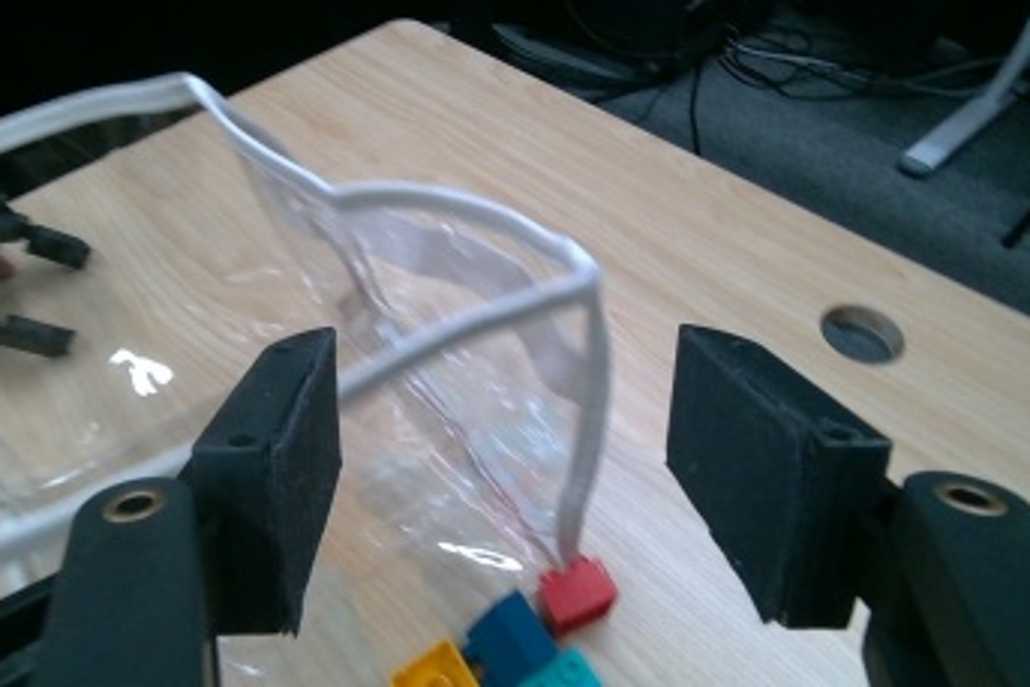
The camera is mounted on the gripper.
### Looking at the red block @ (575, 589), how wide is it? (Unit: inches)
1.3 in

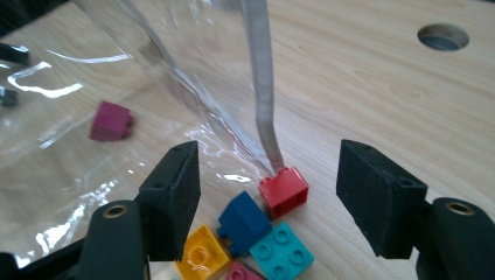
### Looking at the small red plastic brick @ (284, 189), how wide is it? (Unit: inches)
1.2 in

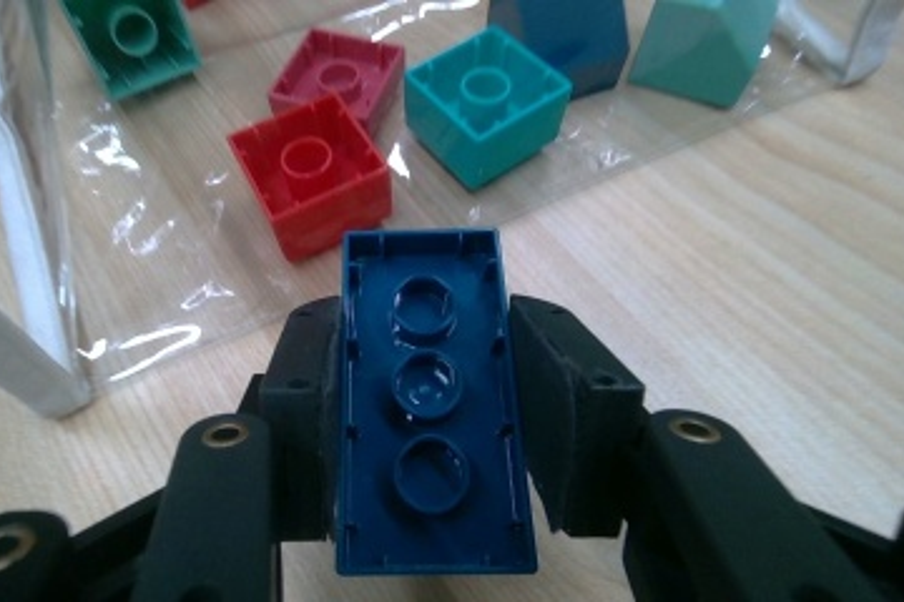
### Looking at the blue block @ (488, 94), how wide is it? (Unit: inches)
1.5 in

